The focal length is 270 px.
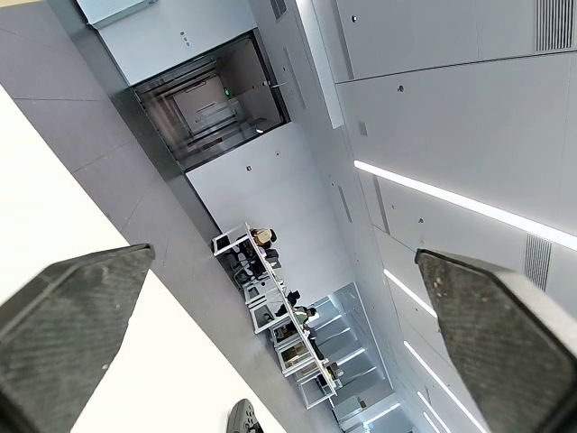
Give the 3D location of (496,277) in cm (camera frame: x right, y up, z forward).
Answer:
(4.7, -1.0, 6.1)

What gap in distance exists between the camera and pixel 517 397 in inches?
2.17

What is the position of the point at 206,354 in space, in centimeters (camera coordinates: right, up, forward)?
(-16.6, -25.1, 57.1)

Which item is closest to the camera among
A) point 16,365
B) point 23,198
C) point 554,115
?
point 16,365

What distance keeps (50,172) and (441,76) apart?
7.640ft

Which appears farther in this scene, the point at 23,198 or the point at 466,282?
the point at 23,198

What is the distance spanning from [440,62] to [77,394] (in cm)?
245.1

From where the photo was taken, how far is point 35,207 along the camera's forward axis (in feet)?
0.994

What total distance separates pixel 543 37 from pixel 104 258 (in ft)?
6.661

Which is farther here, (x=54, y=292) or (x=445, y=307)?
(x=445, y=307)

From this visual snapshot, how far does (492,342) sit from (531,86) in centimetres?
204.3

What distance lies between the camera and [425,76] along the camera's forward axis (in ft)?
6.683

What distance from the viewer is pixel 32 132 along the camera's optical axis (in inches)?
14.27

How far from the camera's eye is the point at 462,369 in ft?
0.242

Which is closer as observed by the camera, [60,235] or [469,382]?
[469,382]

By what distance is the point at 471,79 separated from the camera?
173.5cm

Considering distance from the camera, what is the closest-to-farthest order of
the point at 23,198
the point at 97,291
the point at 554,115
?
the point at 97,291 < the point at 23,198 < the point at 554,115

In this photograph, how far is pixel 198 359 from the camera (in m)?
0.519

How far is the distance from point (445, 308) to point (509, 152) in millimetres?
2188

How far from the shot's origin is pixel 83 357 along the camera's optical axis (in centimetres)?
6.4

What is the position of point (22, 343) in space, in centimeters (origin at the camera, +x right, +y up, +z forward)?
(-4.6, -1.9, 4.7)

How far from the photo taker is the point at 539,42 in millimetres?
1325

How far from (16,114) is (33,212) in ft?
0.522
